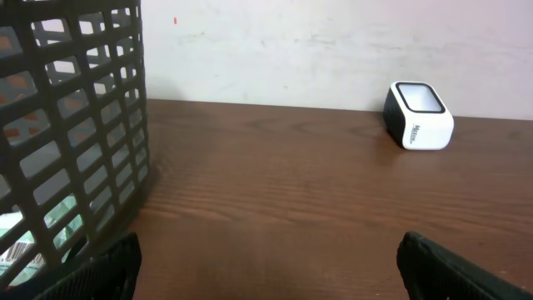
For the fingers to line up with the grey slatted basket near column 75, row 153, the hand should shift one hundred forty millimetres left.
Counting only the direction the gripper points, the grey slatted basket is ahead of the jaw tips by one hundred three millimetres.
